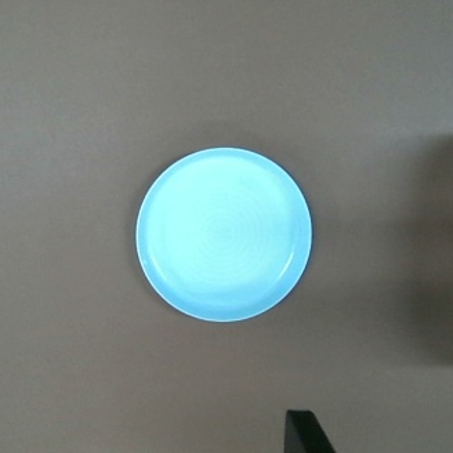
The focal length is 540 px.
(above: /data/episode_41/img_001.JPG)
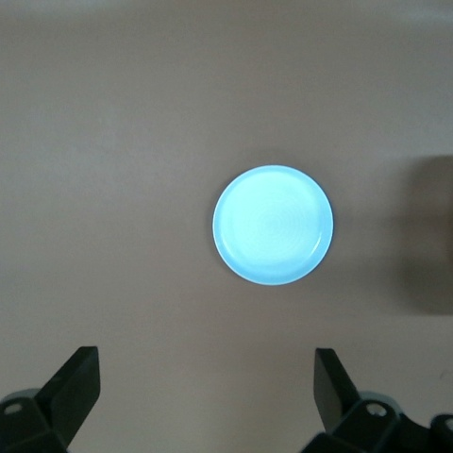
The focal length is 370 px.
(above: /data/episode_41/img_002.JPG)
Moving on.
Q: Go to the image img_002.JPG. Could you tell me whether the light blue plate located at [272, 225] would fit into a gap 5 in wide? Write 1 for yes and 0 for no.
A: 0
